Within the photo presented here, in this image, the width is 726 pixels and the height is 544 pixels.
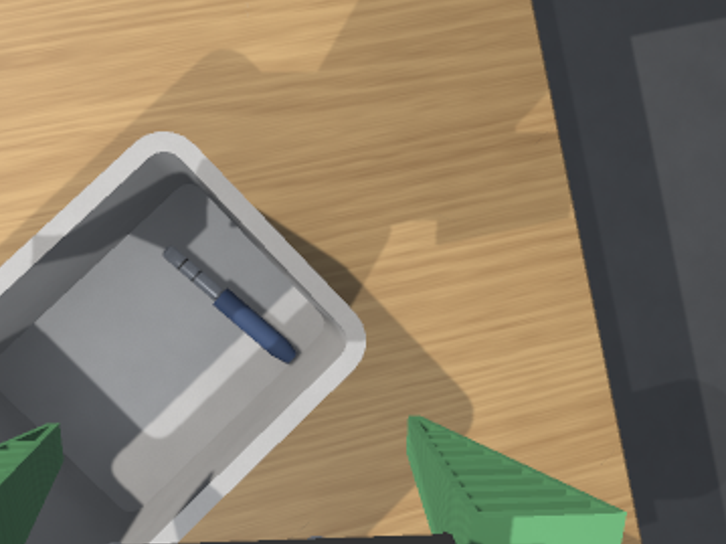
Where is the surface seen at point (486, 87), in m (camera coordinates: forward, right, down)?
(0.279, 0.055, -0.084)

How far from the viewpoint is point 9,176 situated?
24.1 cm

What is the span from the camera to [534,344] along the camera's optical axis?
28.2cm

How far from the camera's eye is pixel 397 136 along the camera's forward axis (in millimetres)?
271

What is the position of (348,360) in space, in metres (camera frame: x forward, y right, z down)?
(0.195, -0.005, 0.029)

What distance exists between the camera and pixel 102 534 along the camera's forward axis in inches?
8.59

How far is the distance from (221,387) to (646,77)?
937 mm

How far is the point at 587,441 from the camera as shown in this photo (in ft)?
0.94

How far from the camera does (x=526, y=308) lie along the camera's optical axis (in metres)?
0.28

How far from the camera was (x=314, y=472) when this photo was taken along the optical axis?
26.4 centimetres

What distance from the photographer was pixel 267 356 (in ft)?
0.84
